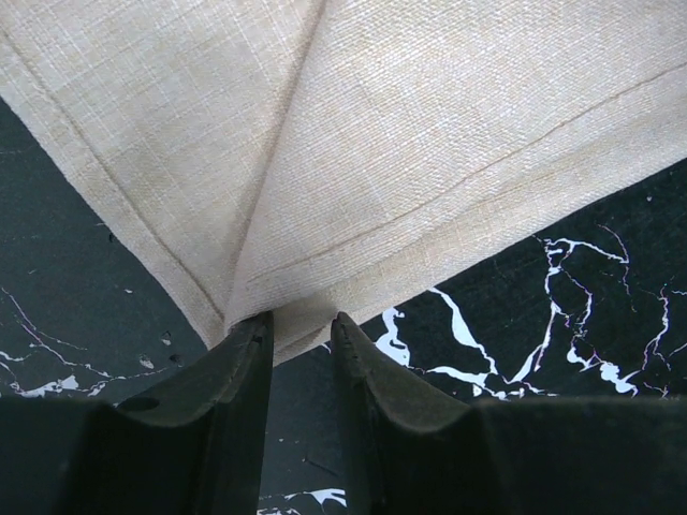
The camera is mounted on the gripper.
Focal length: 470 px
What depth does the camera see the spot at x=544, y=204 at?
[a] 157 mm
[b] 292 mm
[a] 157 mm

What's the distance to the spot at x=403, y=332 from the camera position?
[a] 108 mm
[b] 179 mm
[b] 179 mm

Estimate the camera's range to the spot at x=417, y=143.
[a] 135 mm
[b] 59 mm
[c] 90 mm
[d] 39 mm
[a] 135 mm

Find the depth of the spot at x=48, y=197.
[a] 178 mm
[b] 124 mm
[b] 124 mm

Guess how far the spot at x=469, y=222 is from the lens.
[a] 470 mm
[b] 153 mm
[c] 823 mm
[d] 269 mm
[b] 153 mm

